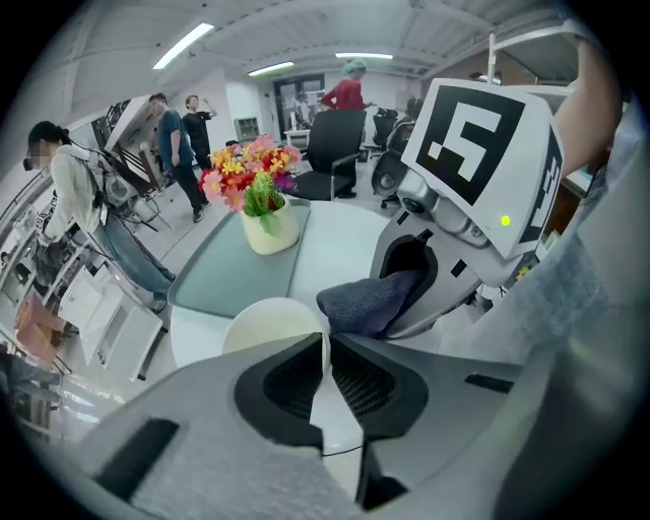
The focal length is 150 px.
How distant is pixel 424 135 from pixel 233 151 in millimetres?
227

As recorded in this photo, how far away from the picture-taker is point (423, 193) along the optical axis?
0.263 feet

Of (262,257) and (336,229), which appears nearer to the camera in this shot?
(262,257)

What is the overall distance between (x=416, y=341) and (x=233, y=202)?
0.294 metres

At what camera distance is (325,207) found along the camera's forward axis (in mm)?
392

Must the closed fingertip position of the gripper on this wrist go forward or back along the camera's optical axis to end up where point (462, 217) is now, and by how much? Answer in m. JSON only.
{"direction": "back", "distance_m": 0.043}

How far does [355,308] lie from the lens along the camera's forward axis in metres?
0.113

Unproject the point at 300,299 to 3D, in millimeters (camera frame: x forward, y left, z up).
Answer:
(218, 37, -58)

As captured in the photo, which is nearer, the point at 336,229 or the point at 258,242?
the point at 258,242

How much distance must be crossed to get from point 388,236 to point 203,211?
8.235ft

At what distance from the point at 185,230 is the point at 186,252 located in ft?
1.739

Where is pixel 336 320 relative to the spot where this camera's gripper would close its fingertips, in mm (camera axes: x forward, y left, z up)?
(2, -1, 7)

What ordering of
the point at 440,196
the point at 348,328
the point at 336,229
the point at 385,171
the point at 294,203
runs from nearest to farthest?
the point at 440,196
the point at 348,328
the point at 336,229
the point at 294,203
the point at 385,171

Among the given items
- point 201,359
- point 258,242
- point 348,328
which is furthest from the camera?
point 258,242

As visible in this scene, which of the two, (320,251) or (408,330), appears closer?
(408,330)

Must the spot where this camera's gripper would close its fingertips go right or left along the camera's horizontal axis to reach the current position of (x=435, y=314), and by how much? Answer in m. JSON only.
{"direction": "right", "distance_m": 0.071}

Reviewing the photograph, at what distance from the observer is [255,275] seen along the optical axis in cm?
24.8

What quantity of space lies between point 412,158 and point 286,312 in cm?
15.1

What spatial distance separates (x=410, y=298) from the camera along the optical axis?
0.372ft

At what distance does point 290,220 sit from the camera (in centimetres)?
26.3

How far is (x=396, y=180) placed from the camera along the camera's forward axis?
4.352ft

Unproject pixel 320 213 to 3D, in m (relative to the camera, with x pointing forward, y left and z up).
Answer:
(0.372, 0.012, 0.113)

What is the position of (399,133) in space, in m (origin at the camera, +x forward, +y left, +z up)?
(1.131, -0.707, 1.197)

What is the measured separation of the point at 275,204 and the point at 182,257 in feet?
5.440

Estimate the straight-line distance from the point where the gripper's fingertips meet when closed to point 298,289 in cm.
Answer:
12.8

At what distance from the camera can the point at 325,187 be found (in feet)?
3.281

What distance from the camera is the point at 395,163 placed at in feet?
4.064
